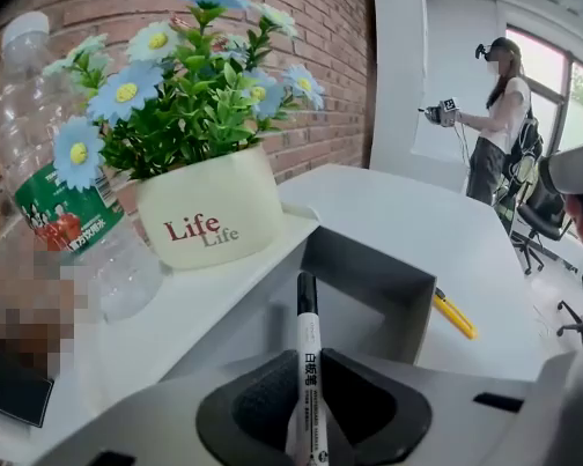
What is the depth value of point column 256, row 119? Reply in plain English. Maybe 104 mm.
How much further from the camera does point column 316, row 120 appear to be than point column 241, row 259? Reply in plain English. That's about 466 mm.
Point column 300, row 195 or point column 299, row 184: which one is farther away from the camera? Reply in plain English. Looks like point column 299, row 184.
